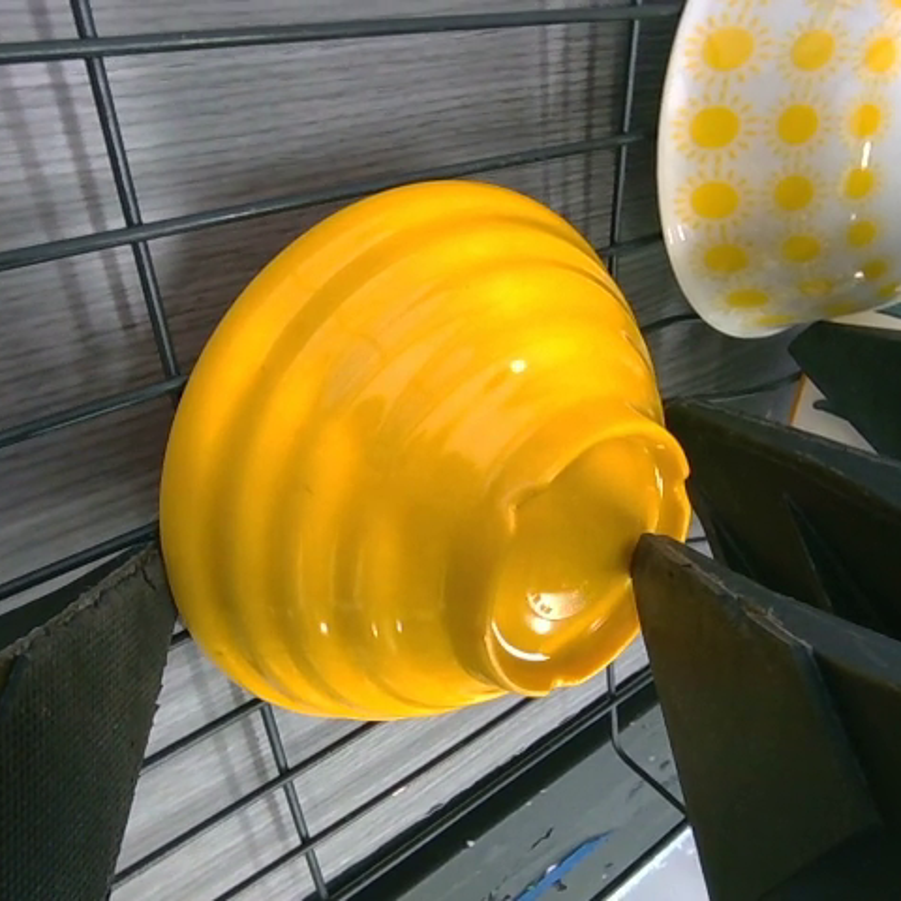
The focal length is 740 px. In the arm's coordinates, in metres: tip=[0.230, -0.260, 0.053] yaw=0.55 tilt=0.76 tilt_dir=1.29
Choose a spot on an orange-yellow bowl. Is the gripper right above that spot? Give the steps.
Orange-yellow bowl: pixel (423, 460)
Spot straight below the gripper: (415, 544)
Error right in the image ≈ -0.011 m
Error up in the image ≈ 0.028 m
Image right, in the arm's axes = (cos(yaw), sin(yaw)) = (cos(0.55), sin(0.55)) = (0.853, 0.523)
Image up, in the arm's axes = (-sin(yaw), cos(yaw)) = (-0.523, 0.853)
Move = error right * image right + error up * image up = -0.011 * (0.853, 0.523) + 0.028 * (-0.523, 0.853) = (-0.024, 0.018) m
Goal = tip + move = (0.230, -0.260) + (-0.024, 0.018) = (0.206, -0.242) m
Distance to move = sqrt((-0.024)^2 + 0.018^2) = 0.030 m
Lined up (within 0.02 m)? 0.030 >= 0.02, so no
